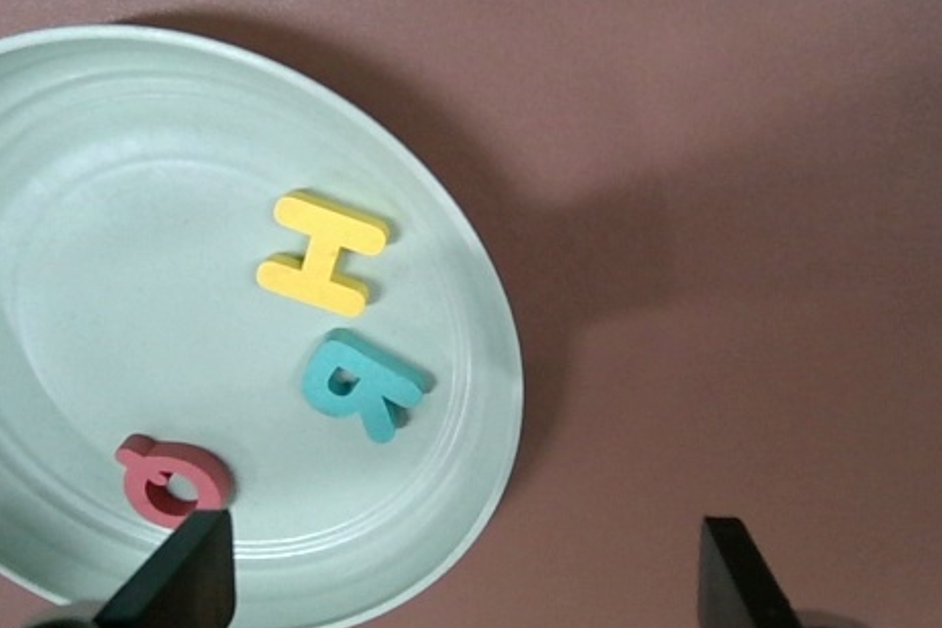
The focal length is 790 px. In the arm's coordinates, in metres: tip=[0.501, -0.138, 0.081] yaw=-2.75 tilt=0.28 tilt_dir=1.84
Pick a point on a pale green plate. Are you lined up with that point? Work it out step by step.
Pale green plate: pixel (5, 270)
Spot straight below the gripper: (489, 389)
Gap right in the picture ≈ -0.147 m
Gap up in the picture ≈ 0.032 m
Picture right, in the arm's axes = (cos(yaw), sin(yaw)) = (cos(-2.75), sin(-2.75)) = (-0.924, -0.382)
Picture up, in the arm's axes = (-sin(yaw), cos(yaw)) = (0.382, -0.924)
Move = gap right × picture right + gap up × picture up = -0.147 × (-0.924, -0.382) + 0.032 × (0.382, -0.924) = (0.148, 0.027) m
Target = tip + move = (0.501, -0.138) + (0.148, 0.027) = (0.649, -0.111) m
Distance to move = √(0.148² + 0.027²) = 0.150 m
Lined up (within 0.02 m)? 0.150 ≥ 0.02, so no
